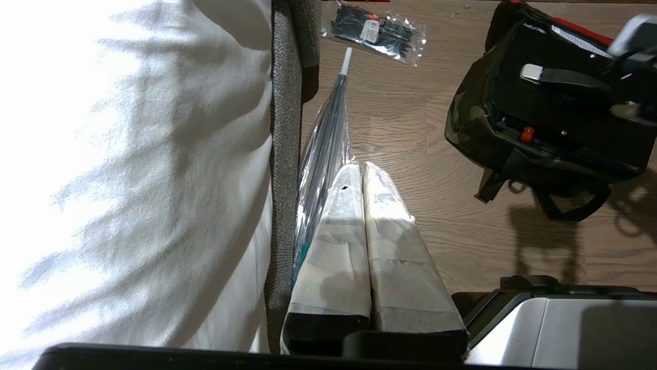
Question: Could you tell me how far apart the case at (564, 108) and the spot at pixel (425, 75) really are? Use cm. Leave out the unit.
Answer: 28.6

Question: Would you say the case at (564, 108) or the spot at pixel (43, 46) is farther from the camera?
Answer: case at (564, 108)

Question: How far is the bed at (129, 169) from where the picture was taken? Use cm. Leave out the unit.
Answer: 14.9

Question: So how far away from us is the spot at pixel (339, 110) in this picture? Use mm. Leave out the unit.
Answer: 723

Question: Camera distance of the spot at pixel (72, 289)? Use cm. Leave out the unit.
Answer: 12.8

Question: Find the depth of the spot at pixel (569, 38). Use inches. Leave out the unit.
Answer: 23.0

